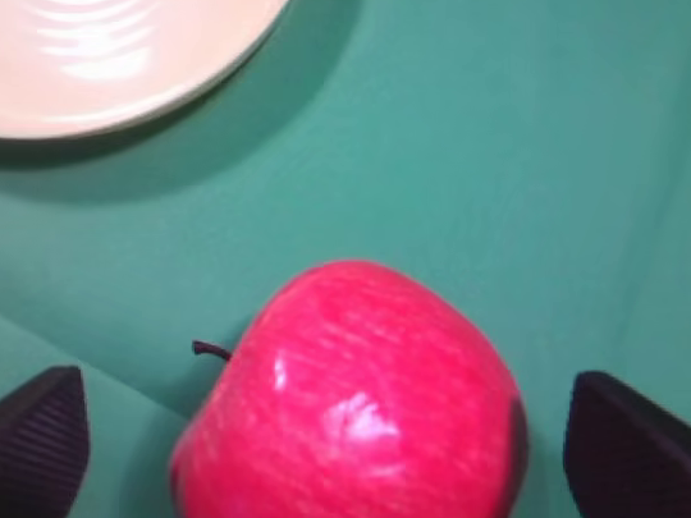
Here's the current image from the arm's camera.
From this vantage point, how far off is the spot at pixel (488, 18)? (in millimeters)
220mm
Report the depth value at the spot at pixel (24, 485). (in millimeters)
97mm
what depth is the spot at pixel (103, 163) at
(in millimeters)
212mm
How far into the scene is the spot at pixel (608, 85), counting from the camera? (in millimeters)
212mm
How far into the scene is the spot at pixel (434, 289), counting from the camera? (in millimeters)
198mm
